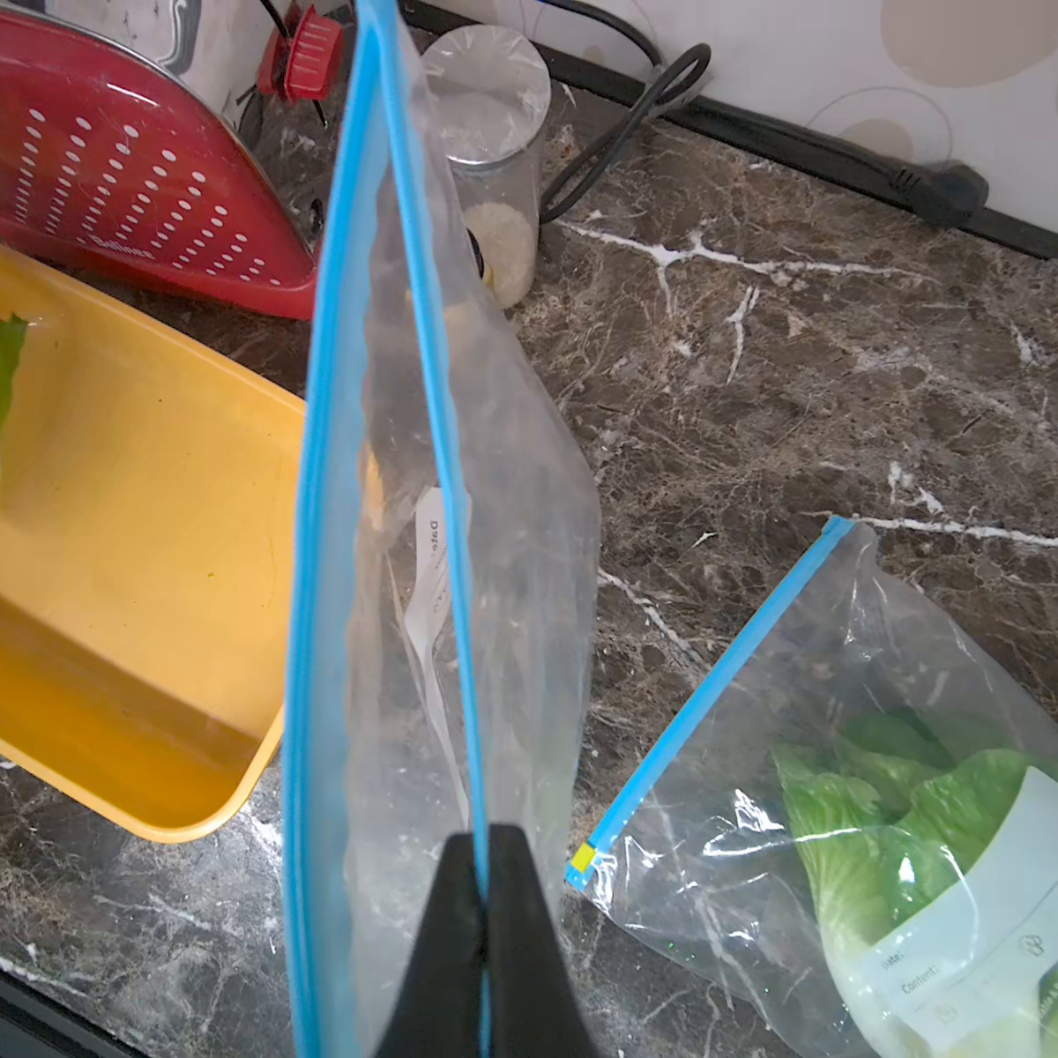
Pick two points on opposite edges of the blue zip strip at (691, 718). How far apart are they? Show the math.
Real size ≈ 26.4 cm
Edge pixels: (569, 884), (841, 517)
Size in the image = √((841 − 569)² + (884 − 517)²) = 457 px
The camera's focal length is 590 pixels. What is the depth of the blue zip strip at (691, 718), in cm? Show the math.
Distance from the camera = focal length × real size / size in the image = 590 × 26.4 / 457 = 34.1 cm
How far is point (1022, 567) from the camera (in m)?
0.394
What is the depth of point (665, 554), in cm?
40.7
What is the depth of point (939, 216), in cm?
41.9
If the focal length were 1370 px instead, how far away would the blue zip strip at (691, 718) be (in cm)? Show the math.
Distance from the camera = focal length × real size / size in the image = 1370 × 26.4 / 457 = 79.1 cm
